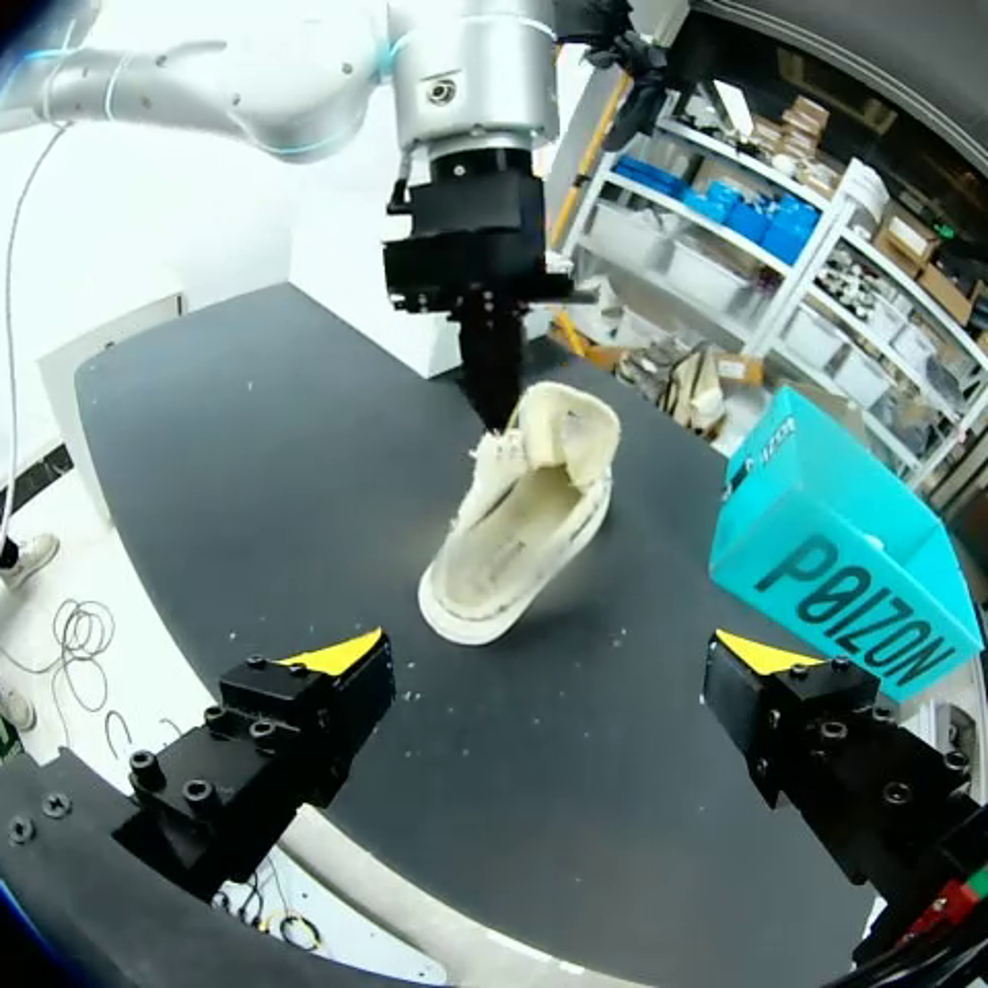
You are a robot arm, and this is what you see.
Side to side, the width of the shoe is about 4 in.
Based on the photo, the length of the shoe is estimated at 9 in.
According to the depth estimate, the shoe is 14 in from the camera.
